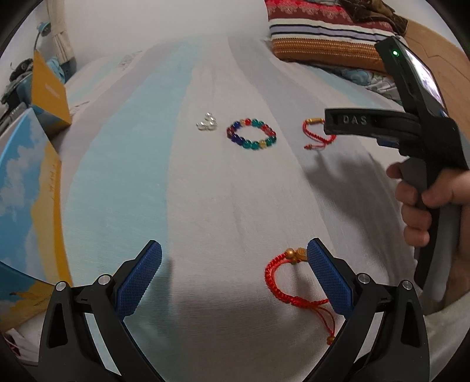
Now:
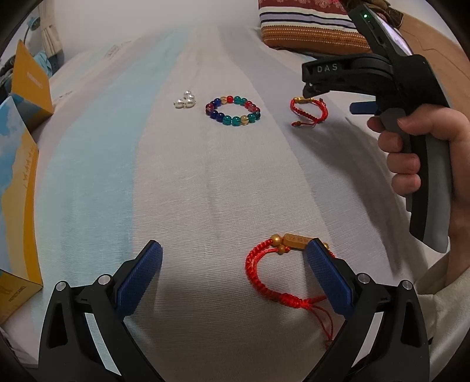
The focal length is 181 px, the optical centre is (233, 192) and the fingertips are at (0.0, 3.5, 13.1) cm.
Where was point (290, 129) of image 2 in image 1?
[303, 153]
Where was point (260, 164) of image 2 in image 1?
[277, 187]
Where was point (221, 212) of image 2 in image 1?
[245, 229]
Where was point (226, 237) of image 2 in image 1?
[249, 250]
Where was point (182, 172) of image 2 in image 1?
[210, 194]
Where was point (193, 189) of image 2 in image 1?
[221, 209]
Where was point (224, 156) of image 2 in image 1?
[246, 179]
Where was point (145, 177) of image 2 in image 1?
[177, 198]
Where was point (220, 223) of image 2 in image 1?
[245, 239]
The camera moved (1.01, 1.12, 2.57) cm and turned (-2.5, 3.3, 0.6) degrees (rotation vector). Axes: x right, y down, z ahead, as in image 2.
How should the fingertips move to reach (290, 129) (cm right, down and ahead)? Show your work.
Same point in image 1: (303, 153)
Lens distortion: too large to triangulate
Depth ≈ 19.0 cm
Right of the camera ≈ 6.5 cm
Down from the camera ≈ -7.2 cm
Offset = (right, down, depth) - fingertips = (6.5, -7.2, 19.0) - (0.0, 3.5, 13.1) = (6.5, -10.7, 5.9) cm
Between the fingers? no
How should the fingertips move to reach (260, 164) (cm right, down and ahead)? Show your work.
Same point in image 1: (277, 187)
Lens distortion: small
With the camera's turn undone = (277, 187) rotated by (2.5, -3.3, -0.6) degrees = (266, 179)
Disparity in y = 179 - 164 = 15 px
Pixels from centre = 179 - 192 = -13 px
Depth = (focal length * move down - pixels from centre * move ahead) / disparity = (181 * 1.12 - (-13) * 2.57) / 15 = (202.72 - (-33.41)) / 15 = 236.13 / 15 = 15.7 cm
Right of the camera = (x - centre x) * depth / focal length = (260 - 233) * 15.7 / 181 = 2.3 cm
Down from the camera = (y - centre y) * depth / focal length = (164 - 192) * 15.7 / 181 = -2.4 cm
Offset = (right, down, depth) - fingertips = (2.3, -2.4, 15.7) - (0.0, 3.5, 13.1) = (2.3, -5.9, 2.6) cm
Between the fingers? no
